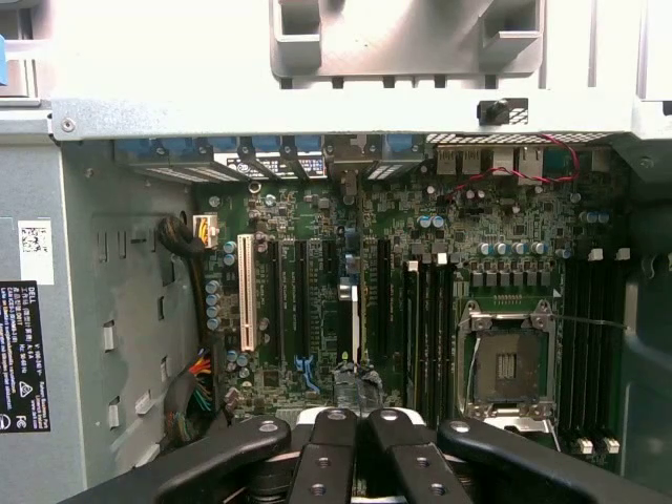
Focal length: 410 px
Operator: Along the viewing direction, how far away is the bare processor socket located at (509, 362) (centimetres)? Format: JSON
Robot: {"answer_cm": 31.9}
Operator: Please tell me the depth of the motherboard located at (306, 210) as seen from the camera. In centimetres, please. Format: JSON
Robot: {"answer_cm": 30.9}
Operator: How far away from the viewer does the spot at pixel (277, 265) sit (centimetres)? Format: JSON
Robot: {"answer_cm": 30.4}
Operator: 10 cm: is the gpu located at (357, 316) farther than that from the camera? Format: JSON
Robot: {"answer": true}
